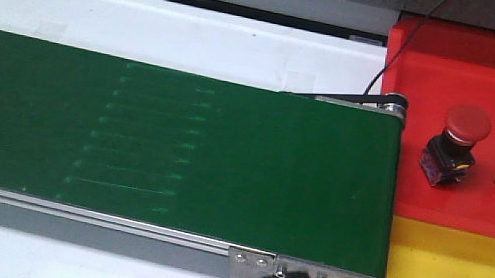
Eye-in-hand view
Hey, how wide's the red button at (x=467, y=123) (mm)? roughly 36 mm
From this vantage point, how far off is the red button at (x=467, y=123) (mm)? roughly 406 mm
